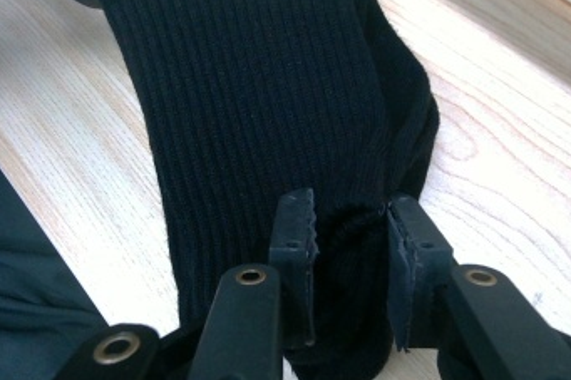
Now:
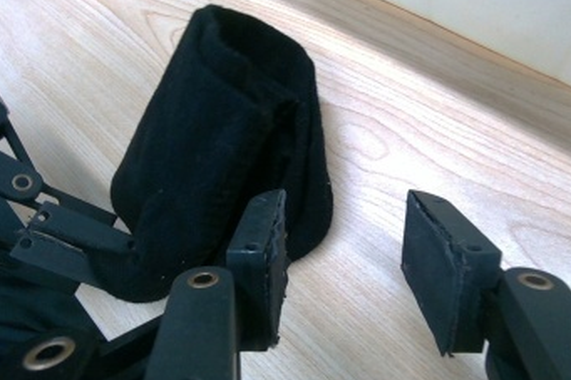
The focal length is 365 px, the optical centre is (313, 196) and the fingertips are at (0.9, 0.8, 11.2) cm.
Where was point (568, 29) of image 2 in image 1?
out of view
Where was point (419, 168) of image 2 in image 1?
[513, 177]
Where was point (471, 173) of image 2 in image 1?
out of view
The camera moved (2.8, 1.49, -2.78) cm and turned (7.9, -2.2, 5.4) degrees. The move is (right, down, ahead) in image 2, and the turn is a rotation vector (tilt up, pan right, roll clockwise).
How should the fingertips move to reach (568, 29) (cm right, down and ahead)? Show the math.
Match in image 1: out of view, so can't triangulate
Depth by eye ≈ 11.6 cm
Right of the camera = (x - centre x) · depth / focal length = (568 - 313) · 11.6 / 365 = 8.1 cm
Down from the camera = (y - centre y) · depth / focal length = (29 - 196) · 11.6 / 365 = -5.3 cm
From the fingertips = (right, down, depth) - fingertips = (8.1, -5.3, 11.6) - (0.9, 0.8, 11.2) = (7.2, -6.1, 0.4) cm
If I closed now, would that point be between the fingertips? no
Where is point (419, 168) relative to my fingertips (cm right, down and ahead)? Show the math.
Match in image 1: (513, 177)
Lens distortion: small
Corrected for the turn = (513, 177) rotated by (-7.9, 2.2, -5.4) degrees = (531, 208)
Shift in x = 531 - 419 = 112 px
Pixels from centre = 531 - 313 = 218 px
Depth = (focal length · move right - pixels from centre · move ahead) / shift = (365 · 2.8 - 218 · (-2.78)) / 112 = (1022 - (-606.04)) / 112 = 1628.04 / 112 = 14.5 cm
Right of the camera = (x - centre x) · depth / focal length = (419 - 313) · 14.5 / 365 = 4.2 cm
Down from the camera = (y - centre y) · depth / focal length = (168 - 196) · 14.5 / 365 = -1.1 cm
From the fingertips = (right, down, depth) - fingertips = (4.2, -1.1, 14.5) - (0.9, 0.8, 11.2) = (3.3, -1.9, 3.3) cm
If I closed now, would that point be between the fingertips? no
